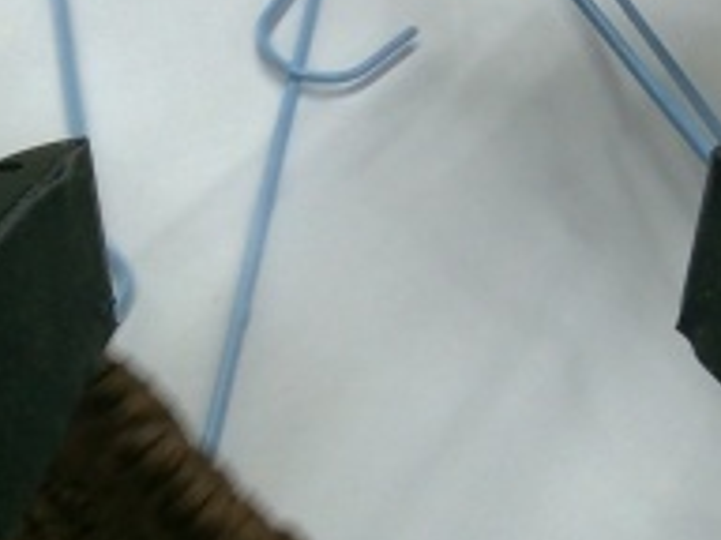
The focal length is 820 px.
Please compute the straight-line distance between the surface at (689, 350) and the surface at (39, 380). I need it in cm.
about 22.6cm
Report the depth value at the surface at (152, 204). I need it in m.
about 0.265m
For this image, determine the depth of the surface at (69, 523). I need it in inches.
about 8.0in
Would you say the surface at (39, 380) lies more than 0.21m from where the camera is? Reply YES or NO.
NO
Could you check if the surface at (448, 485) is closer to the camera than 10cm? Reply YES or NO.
NO
